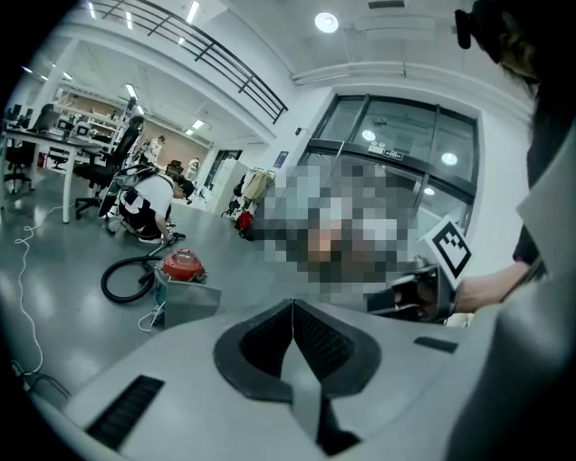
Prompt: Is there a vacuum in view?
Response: yes

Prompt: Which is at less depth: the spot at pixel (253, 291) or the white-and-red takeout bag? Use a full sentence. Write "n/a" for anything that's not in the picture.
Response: n/a

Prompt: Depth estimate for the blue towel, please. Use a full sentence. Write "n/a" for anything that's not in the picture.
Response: n/a

